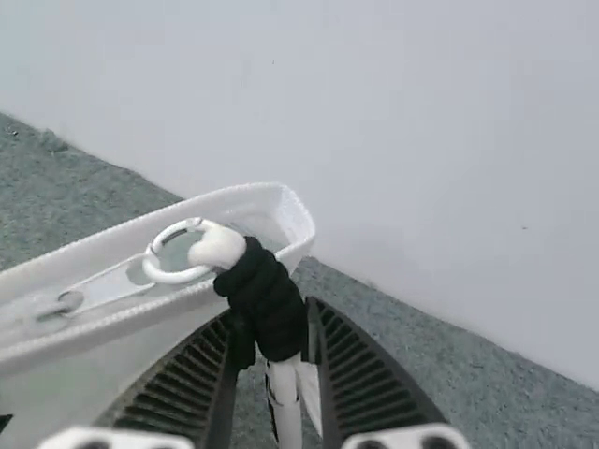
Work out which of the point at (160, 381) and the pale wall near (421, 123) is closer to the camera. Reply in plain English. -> The point at (160, 381).
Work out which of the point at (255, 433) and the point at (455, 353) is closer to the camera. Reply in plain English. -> The point at (255, 433).
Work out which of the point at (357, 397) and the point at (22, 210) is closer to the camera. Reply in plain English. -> The point at (357, 397).
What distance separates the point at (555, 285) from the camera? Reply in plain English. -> The depth is 391 mm.
